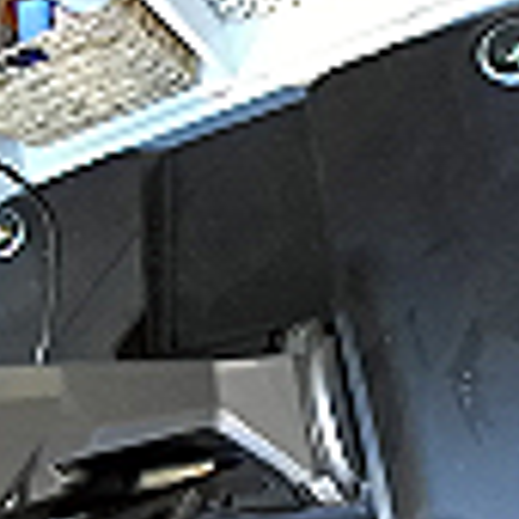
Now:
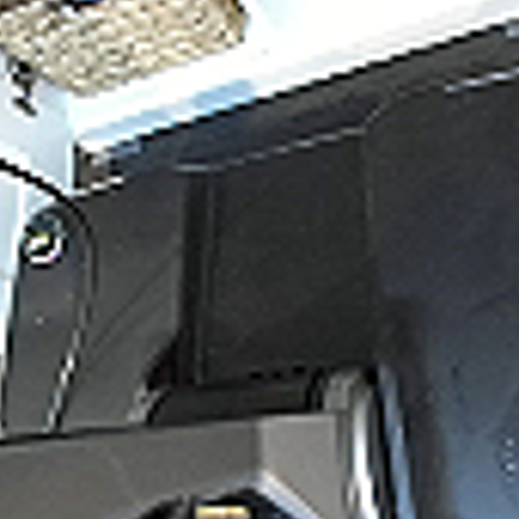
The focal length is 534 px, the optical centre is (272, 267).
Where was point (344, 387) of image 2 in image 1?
[302, 334]
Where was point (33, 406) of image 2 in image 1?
hidden
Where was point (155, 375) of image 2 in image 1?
[125, 349]
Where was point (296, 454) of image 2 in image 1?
[253, 392]
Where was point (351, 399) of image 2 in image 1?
[308, 346]
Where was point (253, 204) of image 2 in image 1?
[208, 179]
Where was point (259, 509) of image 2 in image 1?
[221, 451]
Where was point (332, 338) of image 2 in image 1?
[293, 299]
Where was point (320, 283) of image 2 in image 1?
[278, 248]
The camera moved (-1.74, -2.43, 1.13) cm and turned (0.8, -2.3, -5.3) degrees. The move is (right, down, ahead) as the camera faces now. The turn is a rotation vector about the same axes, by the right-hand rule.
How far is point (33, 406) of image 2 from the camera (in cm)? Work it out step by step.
Same point in image 1: hidden, so can't triangulate
Depth ≈ 54.2 cm
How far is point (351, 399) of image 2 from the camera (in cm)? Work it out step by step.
Same point in image 1: (308, 346)
Lens distortion: small
Without the rotation = (308, 346) rotated by (-0.8, 2.3, 5.3) degrees = (322, 358)
Disparity in y = 358 - 399 = -41 px
Pixels from centre = 358 - 267 = 91 px
Depth = (focal length * move down - pixels from centre * move ahead) / disparity = (534 * (-2.43) - 91 * 1.13) / (-41) = (-1297.62 - 102.83) / (-41) = -1400.45 / (-41) = 34.2 cm
